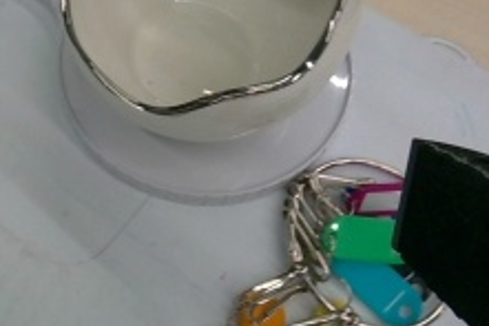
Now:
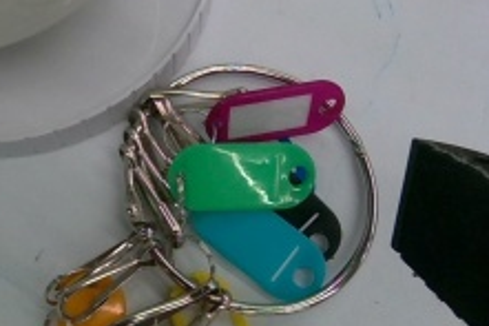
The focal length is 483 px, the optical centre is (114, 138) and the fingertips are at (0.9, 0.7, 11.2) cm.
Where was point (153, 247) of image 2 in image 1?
[307, 279]
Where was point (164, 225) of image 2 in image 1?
[316, 265]
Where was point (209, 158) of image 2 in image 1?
[352, 223]
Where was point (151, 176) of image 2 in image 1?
[306, 231]
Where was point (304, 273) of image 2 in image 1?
[406, 309]
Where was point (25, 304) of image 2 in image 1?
[214, 308]
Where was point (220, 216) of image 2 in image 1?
[351, 264]
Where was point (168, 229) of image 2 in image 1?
[318, 268]
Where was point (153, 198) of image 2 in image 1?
[310, 246]
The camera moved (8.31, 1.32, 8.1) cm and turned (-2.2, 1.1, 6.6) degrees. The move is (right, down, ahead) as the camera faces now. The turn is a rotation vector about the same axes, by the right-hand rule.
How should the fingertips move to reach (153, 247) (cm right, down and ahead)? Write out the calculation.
Same point in image 1: (307, 279)
Lens distortion: small
Corrected for the turn = (307, 279) rotated by (2.2, -1.1, -6.6) degrees = (308, 236)
Disparity in x = 308 − 153 = 155 px
Pixels from centre = 308 − 114 = 194 px
Depth = (focal length × move right − pixels from centre × move ahead) ÷ disparity = (483 × 8.31 − 194 × 8.1) ÷ 155 = (4013.73 − 1571.4) ÷ 155 = 2442.33 ÷ 155 = 15.8 cm
Right of the camera = (x − centre x) × depth ÷ focal length = (153 − 114) × 15.8 ÷ 483 = 1.3 cm
Down from the camera = (y − centre y) × depth ÷ focal length = (247 − 138) × 15.8 ÷ 483 = 3.6 cm
From the fingertips = (right, down, depth) − fingertips = (1.3, 3.6, 15.8) − (0.9, 0.7, 11.2) = (0.4, 2.9, 4.6) cm
Between the fingers? no
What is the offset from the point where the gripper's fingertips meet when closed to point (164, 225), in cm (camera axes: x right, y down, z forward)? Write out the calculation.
Same point in image 1: (316, 265)
Lens distortion: small
Corrected for the turn = (316, 265) rotated by (2.2, -1.1, -6.6) degrees = (316, 221)
Disparity in x = 316 − 164 = 152 px
Pixels from centre = 316 − 114 = 202 px
Depth = (focal length × move right − pixels from centre × move ahead) ÷ disparity = (483 × 8.31 − 202 × 8.1) ÷ 152 = (4013.73 − 1636.2) ÷ 152 = 2377.53 ÷ 152 = 15.6 cm
Right of the camera = (x − centre x) × depth ÷ focal length = (164 − 114) × 15.6 ÷ 483 = 1.6 cm
Down from the camera = (y − centre y) × depth ÷ focal length = (225 − 138) × 15.6 ÷ 483 = 2.8 cm
From the fingertips = (right, down, depth) − fingertips = (1.6, 2.8, 15.6) − (0.9, 0.7, 11.2) = (0.7, 2.1, 4.4) cm
Between the fingers? no
